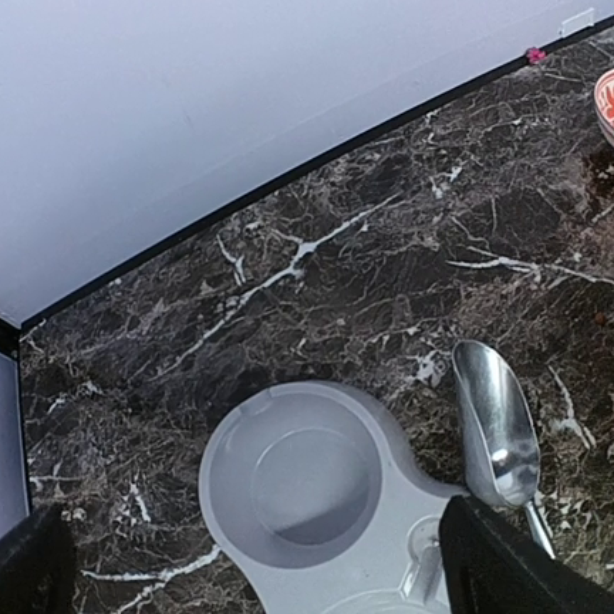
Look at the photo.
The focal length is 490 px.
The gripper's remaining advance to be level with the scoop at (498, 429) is 14.2 cm.
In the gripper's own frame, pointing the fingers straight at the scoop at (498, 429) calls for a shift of 15.1 cm to the right and 10.8 cm down.
